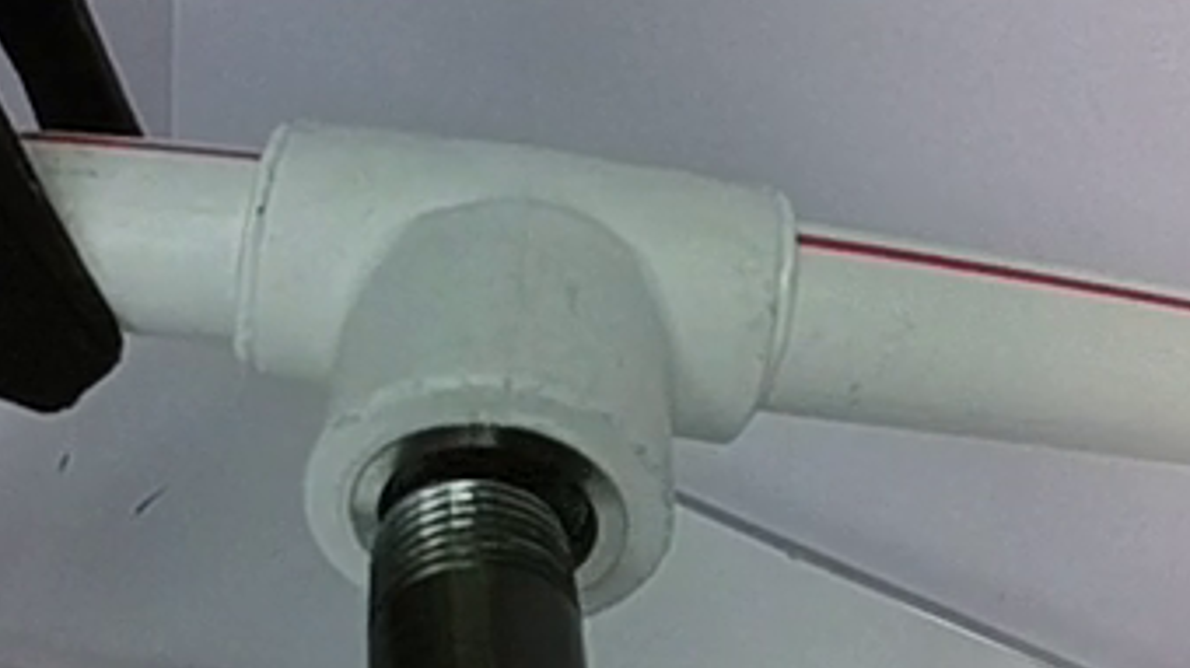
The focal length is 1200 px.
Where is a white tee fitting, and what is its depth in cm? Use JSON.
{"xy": [586, 306], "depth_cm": 12.3}
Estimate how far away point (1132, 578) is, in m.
0.64
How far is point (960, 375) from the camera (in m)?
0.15
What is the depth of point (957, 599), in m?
0.69
